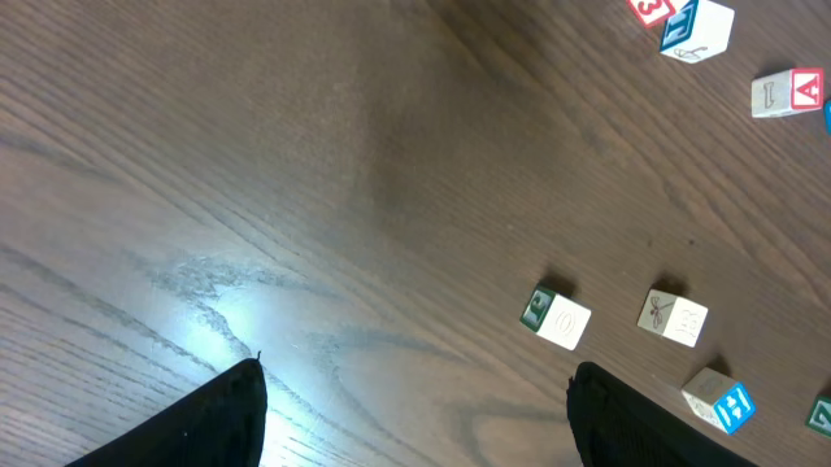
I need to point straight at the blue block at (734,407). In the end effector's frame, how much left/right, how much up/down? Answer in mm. Move 237 mm right and 182 mm down.
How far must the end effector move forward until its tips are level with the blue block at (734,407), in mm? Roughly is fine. 153 mm from the fingertips.
